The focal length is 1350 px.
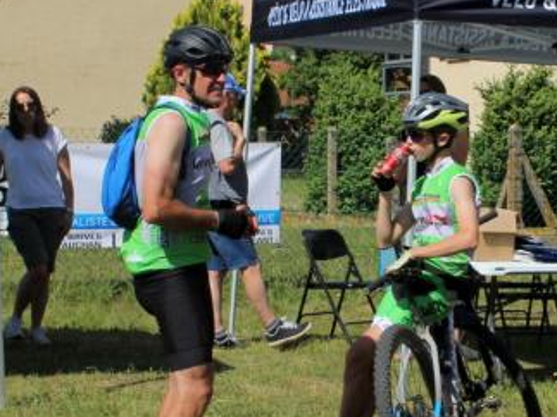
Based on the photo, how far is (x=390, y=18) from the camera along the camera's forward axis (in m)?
7.76

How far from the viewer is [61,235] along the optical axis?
9.50m

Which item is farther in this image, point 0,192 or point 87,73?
point 87,73

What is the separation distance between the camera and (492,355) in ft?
19.5

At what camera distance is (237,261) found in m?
9.64

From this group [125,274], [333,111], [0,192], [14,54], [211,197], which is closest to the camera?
[211,197]

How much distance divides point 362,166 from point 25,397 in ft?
56.8

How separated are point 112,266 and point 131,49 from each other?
93.4ft

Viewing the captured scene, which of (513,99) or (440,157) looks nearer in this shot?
(440,157)

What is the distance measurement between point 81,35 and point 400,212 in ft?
115

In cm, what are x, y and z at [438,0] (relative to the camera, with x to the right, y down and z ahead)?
(89, -116, 753)

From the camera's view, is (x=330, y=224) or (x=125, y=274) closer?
(x=125, y=274)

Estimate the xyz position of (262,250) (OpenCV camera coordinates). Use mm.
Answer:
(-154, 432, 13815)

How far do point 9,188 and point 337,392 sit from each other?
285 centimetres

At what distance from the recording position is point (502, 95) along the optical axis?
23364mm

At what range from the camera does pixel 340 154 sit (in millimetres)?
25885

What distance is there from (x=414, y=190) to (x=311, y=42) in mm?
3903

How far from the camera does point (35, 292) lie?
31.1ft

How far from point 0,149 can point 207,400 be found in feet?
16.8

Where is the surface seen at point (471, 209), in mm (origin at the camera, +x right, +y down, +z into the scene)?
(781, 3, 5424)

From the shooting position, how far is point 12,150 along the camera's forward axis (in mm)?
9292

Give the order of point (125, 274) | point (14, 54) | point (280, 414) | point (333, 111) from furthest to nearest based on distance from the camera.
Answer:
point (14, 54), point (333, 111), point (125, 274), point (280, 414)

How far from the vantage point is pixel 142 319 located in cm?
1080
